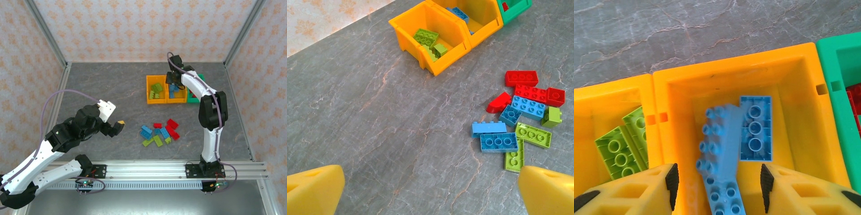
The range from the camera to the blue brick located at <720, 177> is 6 inches.
